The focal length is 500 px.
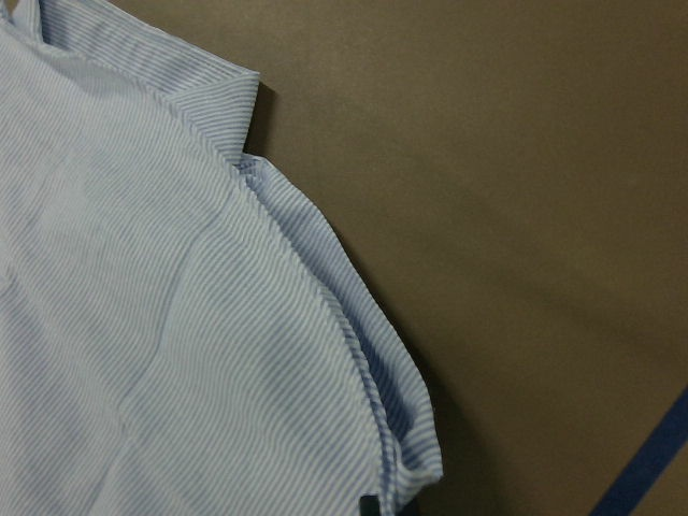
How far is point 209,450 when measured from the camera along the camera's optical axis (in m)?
0.200

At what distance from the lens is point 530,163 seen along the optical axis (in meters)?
0.200

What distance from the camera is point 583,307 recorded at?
18.7 centimetres

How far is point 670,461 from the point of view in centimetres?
17.1

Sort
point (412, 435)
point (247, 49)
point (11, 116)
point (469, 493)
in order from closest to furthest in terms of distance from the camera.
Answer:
point (412, 435) < point (469, 493) < point (247, 49) < point (11, 116)

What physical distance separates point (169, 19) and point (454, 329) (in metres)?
0.220

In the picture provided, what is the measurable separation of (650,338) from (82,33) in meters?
0.316

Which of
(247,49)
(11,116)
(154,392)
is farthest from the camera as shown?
(11,116)

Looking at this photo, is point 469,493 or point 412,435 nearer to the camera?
point 412,435

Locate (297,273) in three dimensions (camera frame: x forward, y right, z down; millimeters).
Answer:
(195, -19, 7)

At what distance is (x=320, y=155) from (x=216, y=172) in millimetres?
48

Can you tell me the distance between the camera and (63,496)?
0.750ft

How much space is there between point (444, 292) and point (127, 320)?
0.146m

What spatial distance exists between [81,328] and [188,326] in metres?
0.067

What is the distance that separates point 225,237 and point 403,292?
81 millimetres

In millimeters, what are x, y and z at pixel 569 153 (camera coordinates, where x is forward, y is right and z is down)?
(195, 88, -41)

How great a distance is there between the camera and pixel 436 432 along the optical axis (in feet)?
0.653

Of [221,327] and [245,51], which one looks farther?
[245,51]

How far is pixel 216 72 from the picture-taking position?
0.246m

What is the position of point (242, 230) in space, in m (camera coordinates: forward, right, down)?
(0.213, -0.044, -0.011)

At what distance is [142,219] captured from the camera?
235 mm

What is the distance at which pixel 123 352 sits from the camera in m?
0.230
